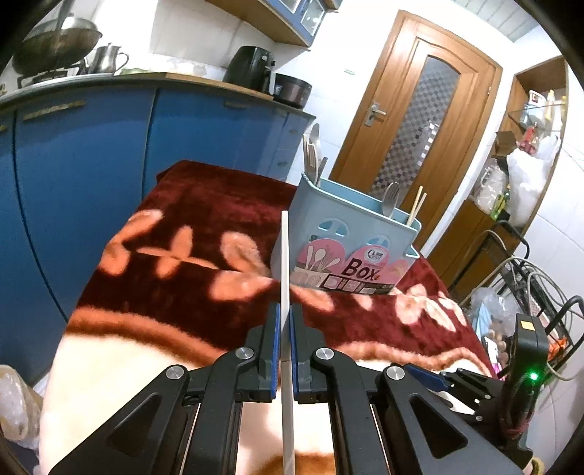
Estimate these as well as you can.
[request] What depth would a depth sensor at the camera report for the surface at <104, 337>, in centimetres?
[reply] 12.6cm.
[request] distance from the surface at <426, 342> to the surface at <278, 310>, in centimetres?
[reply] 24.9cm.
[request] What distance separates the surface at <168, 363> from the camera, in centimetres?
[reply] 13.7cm.
